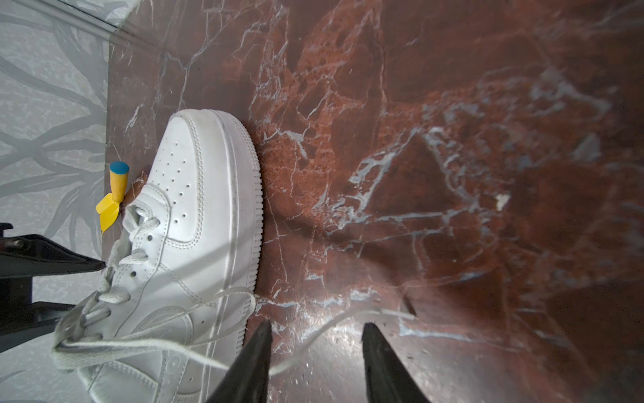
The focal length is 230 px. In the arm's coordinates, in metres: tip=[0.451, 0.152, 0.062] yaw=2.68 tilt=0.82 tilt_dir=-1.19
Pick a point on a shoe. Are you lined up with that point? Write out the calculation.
Shoe: pixel (148, 340)
Where the gripper would land, going straight down: (365, 297)
Offset right in the image ≈ -0.117 m
Offset up in the image ≈ -0.030 m
Image right, in the arm's axes = (cos(yaw), sin(yaw)) = (cos(2.68), sin(2.68)) = (-0.895, 0.445)
Image up, in the arm's axes = (-sin(yaw), cos(yaw)) = (-0.445, -0.895)
Move = offset right × image right + offset up × image up = -0.117 × (-0.895, 0.445) + (-0.030) × (-0.445, -0.895) = (0.118, -0.025) m
New position = tip + move = (0.451, 0.152) + (0.118, -0.025) = (0.569, 0.127) m
Length of the move = √(0.118² + (-0.025)²) = 0.121 m
Lined up (within 0.02 m)? 0.121 ≥ 0.02, so no
